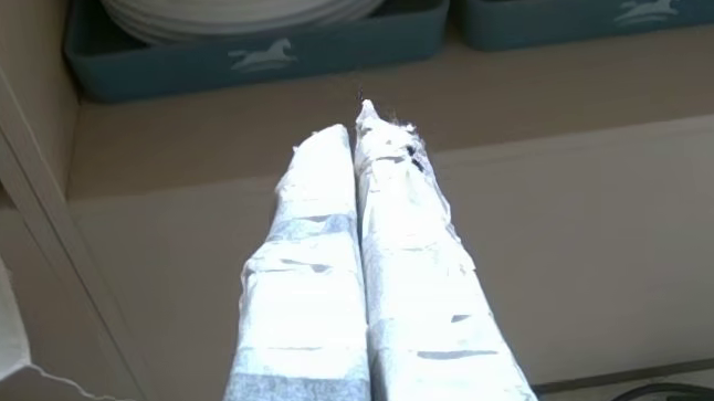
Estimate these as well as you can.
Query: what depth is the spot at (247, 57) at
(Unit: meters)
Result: Approx. 0.457 m.
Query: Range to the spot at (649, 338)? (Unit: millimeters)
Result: Approx. 679 mm.
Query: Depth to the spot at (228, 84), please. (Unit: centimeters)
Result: Approx. 46.9 cm.
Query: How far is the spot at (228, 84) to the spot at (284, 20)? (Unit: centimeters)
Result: Approx. 5.9 cm.
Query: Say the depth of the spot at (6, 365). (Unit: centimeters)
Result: Approx. 44.0 cm.
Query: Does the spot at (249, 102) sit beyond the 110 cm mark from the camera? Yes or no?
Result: No.
